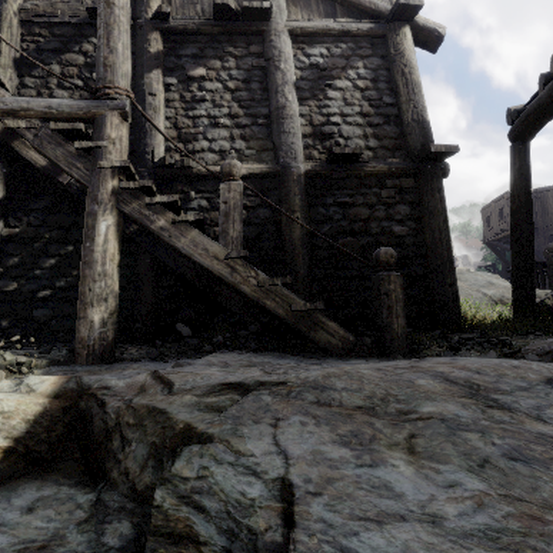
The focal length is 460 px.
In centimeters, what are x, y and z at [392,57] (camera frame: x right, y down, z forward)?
(217, -418, 844)

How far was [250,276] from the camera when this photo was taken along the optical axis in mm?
5325

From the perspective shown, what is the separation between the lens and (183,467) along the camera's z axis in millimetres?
2926

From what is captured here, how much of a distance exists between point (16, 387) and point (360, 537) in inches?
109

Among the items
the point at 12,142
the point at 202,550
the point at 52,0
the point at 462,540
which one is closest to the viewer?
the point at 462,540

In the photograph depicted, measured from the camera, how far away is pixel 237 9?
786 cm

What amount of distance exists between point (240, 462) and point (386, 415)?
97 centimetres

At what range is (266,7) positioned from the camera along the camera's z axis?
7837 millimetres

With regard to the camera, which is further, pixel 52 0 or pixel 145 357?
pixel 52 0

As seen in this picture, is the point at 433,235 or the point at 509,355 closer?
the point at 509,355

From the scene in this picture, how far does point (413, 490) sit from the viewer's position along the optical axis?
2478mm

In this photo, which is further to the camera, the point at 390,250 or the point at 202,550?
the point at 390,250

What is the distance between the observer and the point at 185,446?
3.07 m

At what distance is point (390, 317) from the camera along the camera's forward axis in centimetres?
553

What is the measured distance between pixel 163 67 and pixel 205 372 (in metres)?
6.20

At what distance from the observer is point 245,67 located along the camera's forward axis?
319 inches

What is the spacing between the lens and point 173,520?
2734mm

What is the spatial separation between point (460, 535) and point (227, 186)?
4189 millimetres

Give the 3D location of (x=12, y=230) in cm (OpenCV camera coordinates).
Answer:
(-425, -76, 702)

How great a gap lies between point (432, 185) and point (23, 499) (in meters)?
7.29

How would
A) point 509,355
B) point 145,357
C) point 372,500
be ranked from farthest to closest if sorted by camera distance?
point 145,357, point 509,355, point 372,500

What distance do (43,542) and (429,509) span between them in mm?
2261

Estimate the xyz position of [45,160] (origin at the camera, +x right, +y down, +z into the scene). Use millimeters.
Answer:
(-3810, -1920, 7109)
